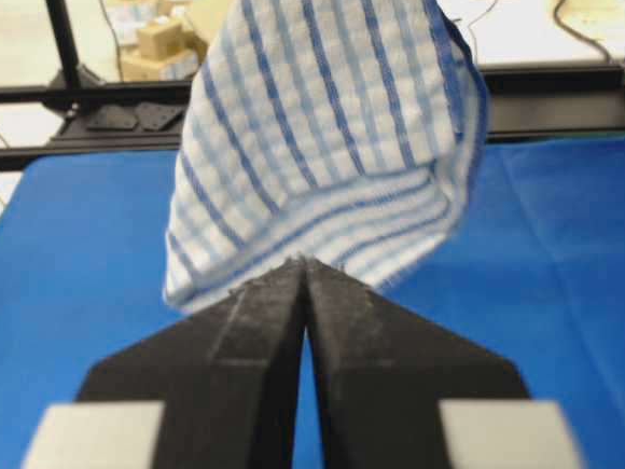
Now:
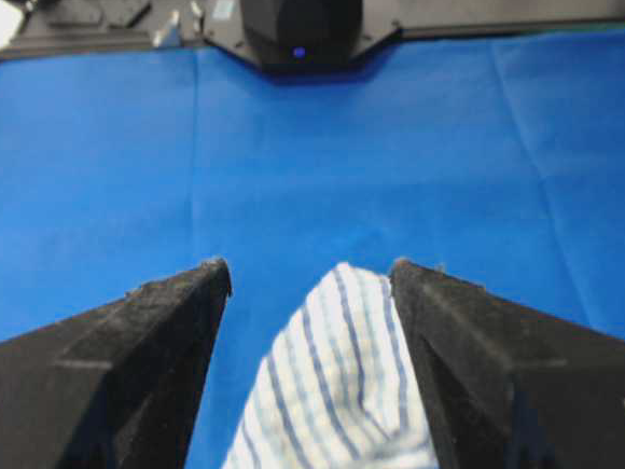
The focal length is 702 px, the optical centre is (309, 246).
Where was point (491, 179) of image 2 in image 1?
[505, 265]
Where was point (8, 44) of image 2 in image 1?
[49, 143]
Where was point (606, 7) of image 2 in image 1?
[607, 119]
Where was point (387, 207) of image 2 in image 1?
[403, 288]
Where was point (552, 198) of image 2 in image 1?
[564, 283]
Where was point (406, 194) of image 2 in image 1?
[422, 277]
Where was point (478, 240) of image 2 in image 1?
[494, 320]
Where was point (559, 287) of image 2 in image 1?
[576, 364]
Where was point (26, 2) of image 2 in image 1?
[68, 111]
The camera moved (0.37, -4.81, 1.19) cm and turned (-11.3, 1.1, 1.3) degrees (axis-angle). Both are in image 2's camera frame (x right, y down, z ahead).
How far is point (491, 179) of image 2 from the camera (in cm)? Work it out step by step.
In image 1: (505, 265)
Lens distortion: small
Without the rotation = (505, 265) rotated by (11.3, -1.1, -1.3) degrees = (492, 121)
Shift in y = 121 - 179 = -58 px
Pixels from centre = 121 - 246 = -125 px
Depth = (focal length · move down - pixels from centre · move ahead) / shift = (702 · (-4.81) - (-125) · 1.19) / (-58) = (-3376.62 - (-148.75)) / (-58) = -3227.87 / (-58) = 55.7 cm
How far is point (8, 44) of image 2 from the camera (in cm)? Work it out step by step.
In image 1: (49, 143)
Lens distortion: small
Without the rotation = (49, 143) rotated by (11.3, -1.1, -1.3) degrees = (16, 1)
Shift in y = 1 - 44 = -43 px
Pixels from centre = 1 - 246 = -245 px
Depth = (focal length · move down - pixels from centre · move ahead) / shift = (702 · (-4.81) - (-245) · 1.19) / (-43) = (-3376.62 - (-291.55)) / (-43) = -3085.07 / (-43) = 71.7 cm
